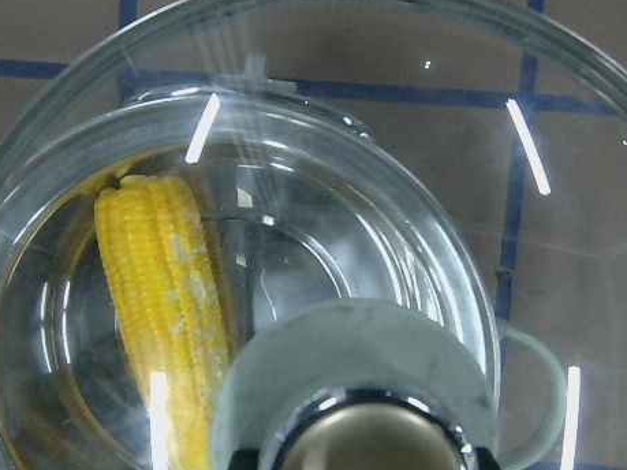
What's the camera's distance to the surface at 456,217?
395 millimetres
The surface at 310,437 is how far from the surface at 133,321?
185 millimetres
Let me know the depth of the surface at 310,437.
135 millimetres
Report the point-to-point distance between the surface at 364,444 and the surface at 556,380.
190 millimetres
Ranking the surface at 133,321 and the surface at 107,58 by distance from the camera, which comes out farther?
The surface at 133,321
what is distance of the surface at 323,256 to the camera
315 millimetres
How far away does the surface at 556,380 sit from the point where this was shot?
293 millimetres
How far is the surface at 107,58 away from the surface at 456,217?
258 millimetres
